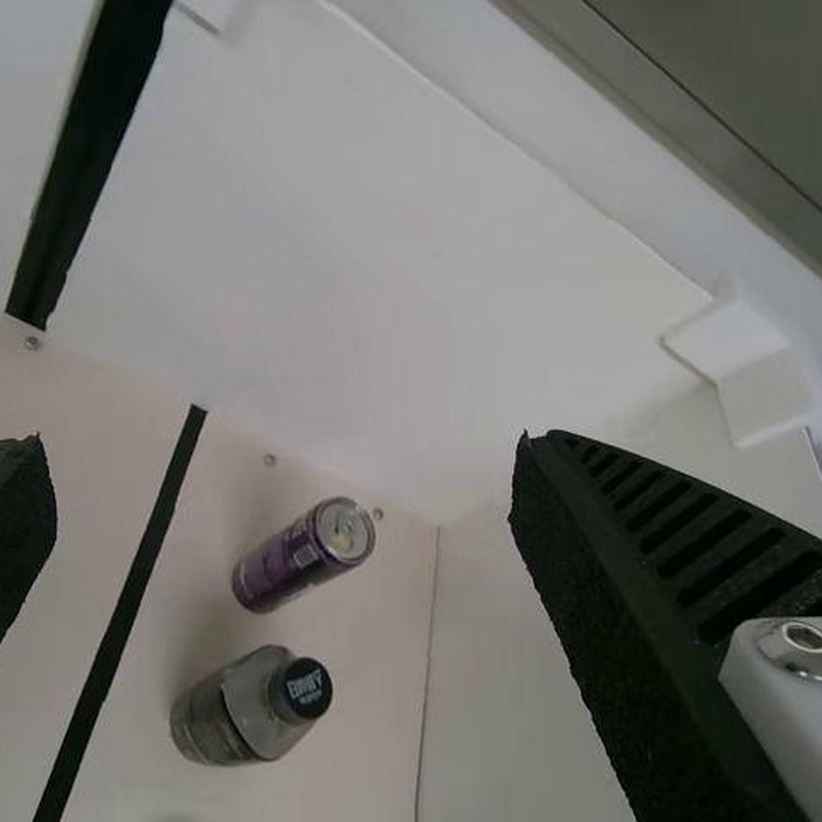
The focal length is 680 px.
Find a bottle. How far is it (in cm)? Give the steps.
Location: (252, 709)
Opposite edges: (229, 664), (278, 758)
Size in pixels = √((278 - 229)² + (758 - 664)²) = 106 px
Real size ≈ 6.9 cm
Distance from the camera = focal length · real size / size in pixels = 680 · 6.9 / 106 = 44.3 cm
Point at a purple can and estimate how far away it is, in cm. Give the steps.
Location: (333, 538)
Opposite edges: (285, 530), (320, 583)
Size in pixels = √((320 - 285)² + (583 - 530)²) = 64 px
Real size ≈ 5.0 cm
Distance from the camera = focal length · real size / size in pixels = 680 · 5.0 / 64 = 53.1 cm
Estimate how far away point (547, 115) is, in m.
0.56
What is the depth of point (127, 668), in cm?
53.4
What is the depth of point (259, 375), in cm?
64.1
